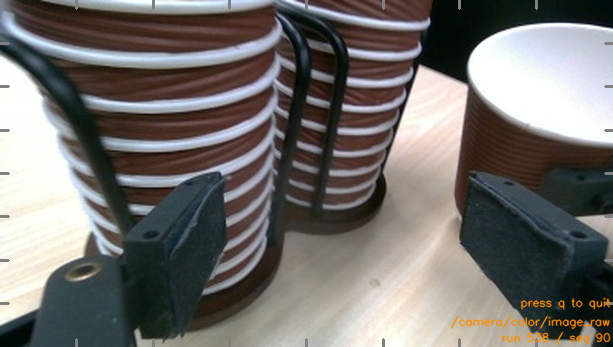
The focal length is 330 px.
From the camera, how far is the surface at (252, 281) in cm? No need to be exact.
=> Depth: 17 cm.
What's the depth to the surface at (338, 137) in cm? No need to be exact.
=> About 18 cm.
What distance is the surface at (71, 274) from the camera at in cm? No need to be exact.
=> I'd say 6 cm.
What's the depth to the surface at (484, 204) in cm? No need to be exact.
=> The depth is 9 cm.
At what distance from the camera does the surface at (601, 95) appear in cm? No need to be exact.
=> Maybe 17 cm.
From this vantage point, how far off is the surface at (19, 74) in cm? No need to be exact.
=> 33 cm, roughly.
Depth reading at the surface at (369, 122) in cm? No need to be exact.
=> Its depth is about 18 cm.
